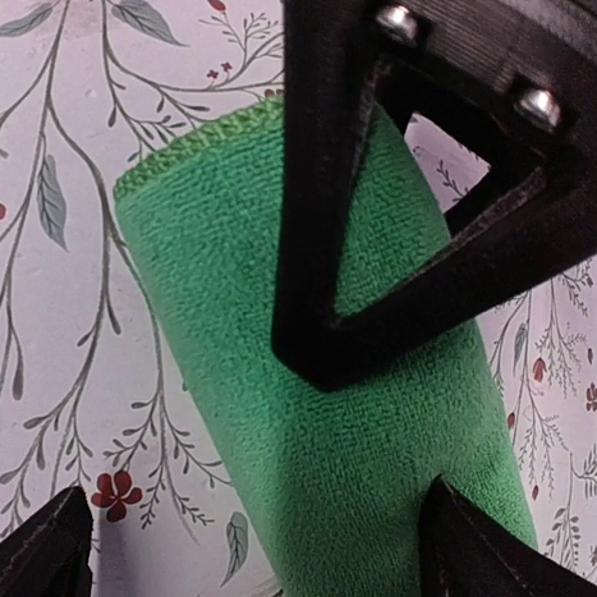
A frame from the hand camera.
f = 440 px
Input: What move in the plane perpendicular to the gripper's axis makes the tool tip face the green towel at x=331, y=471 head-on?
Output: right 0.7 in and up 0.5 in
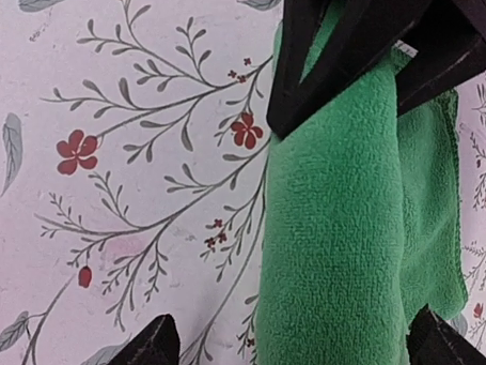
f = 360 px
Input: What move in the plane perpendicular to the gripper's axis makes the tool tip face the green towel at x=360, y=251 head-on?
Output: right 0.8 in and up 0.6 in
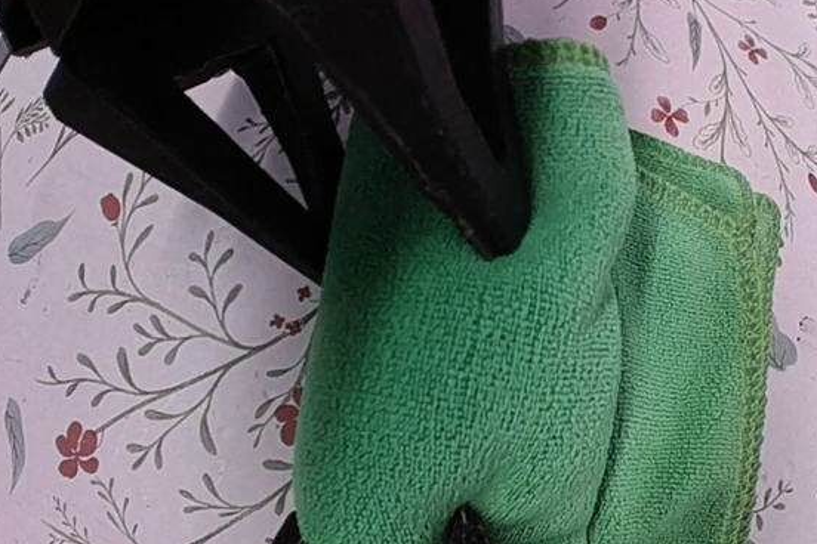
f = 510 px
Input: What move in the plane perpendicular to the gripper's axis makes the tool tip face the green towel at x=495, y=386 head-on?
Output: right 0.7 in and up 1.5 in
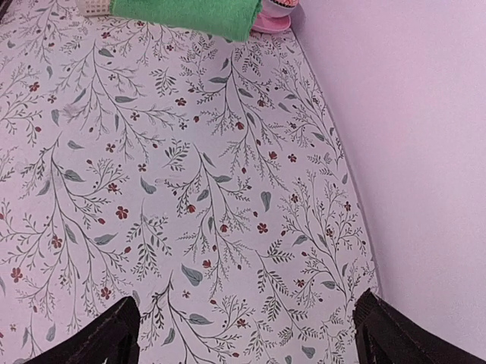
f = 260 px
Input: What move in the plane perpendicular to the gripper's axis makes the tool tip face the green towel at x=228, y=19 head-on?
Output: left 0.6 in and up 5.2 in
